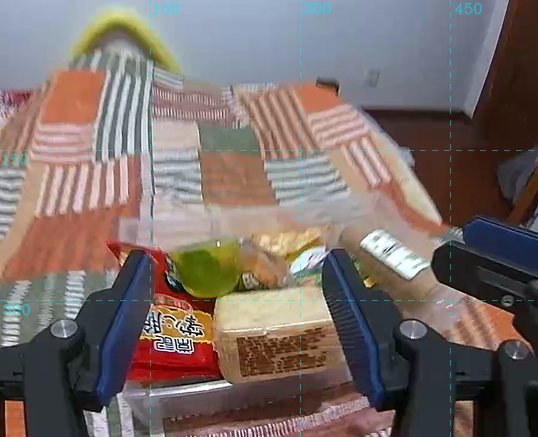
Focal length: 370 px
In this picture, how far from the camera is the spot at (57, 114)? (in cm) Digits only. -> 58.6
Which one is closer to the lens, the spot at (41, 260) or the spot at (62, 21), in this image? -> spot at (41, 260)
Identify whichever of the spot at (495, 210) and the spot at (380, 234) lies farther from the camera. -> spot at (495, 210)
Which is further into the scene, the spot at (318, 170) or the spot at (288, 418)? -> spot at (318, 170)
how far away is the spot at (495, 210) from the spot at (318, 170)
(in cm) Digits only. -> 135.0
